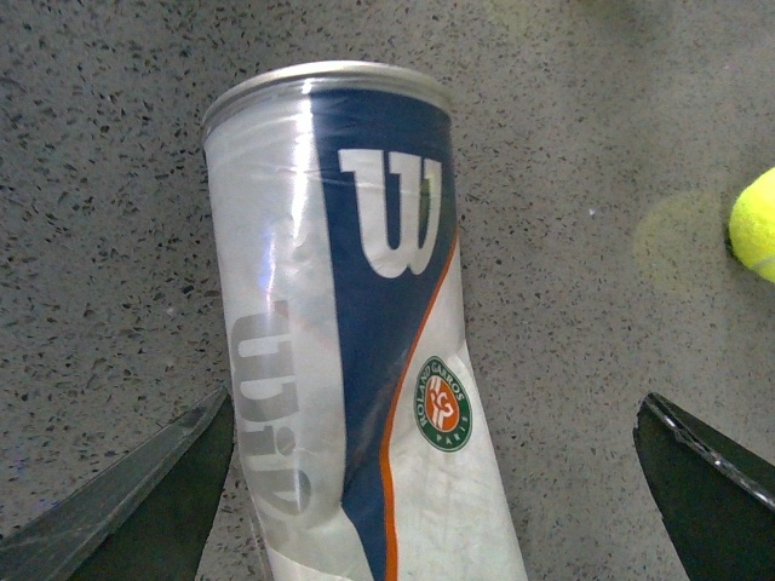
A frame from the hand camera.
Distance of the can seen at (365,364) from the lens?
Looks like 114 millimetres.

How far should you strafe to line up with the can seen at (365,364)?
It's 13 millimetres left.

